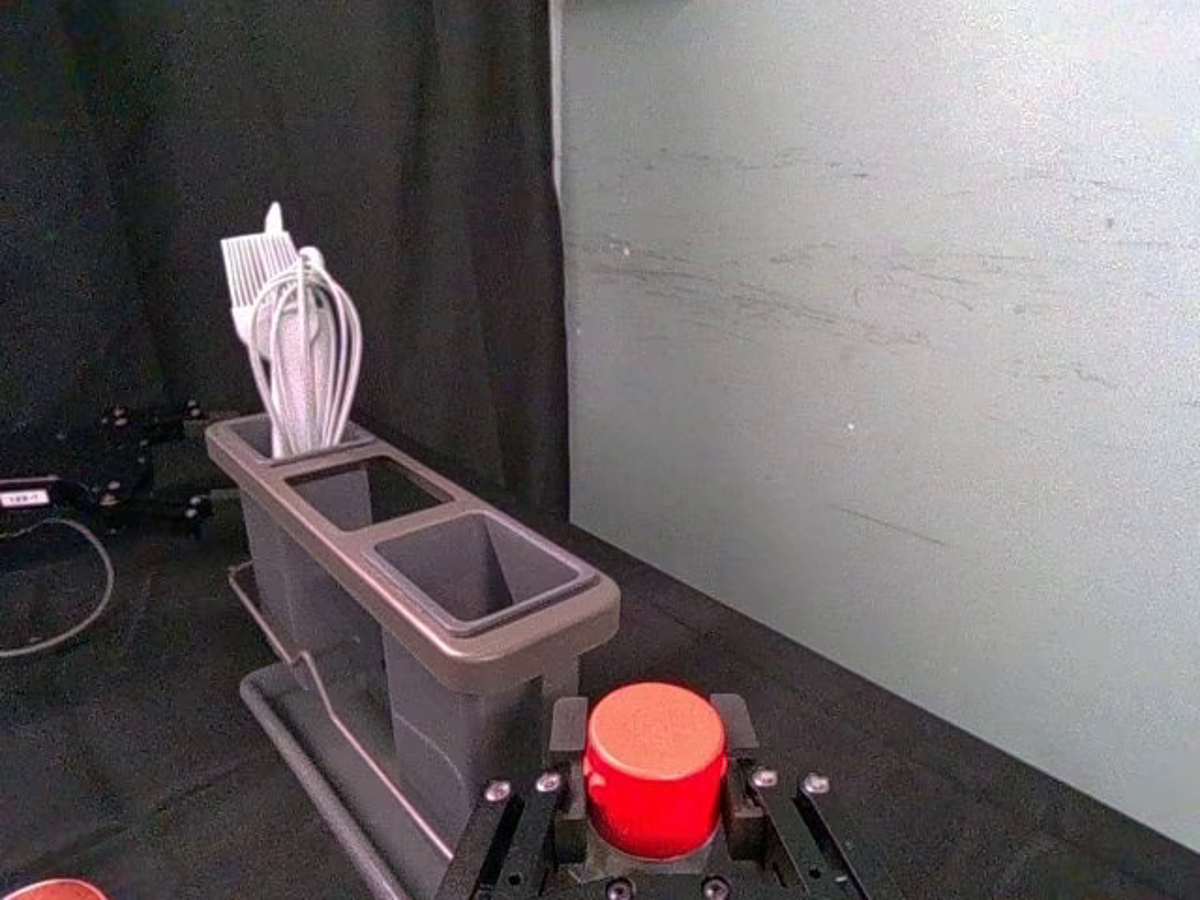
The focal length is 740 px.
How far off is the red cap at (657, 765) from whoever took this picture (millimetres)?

133 millimetres

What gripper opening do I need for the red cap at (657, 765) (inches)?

1.1 inches

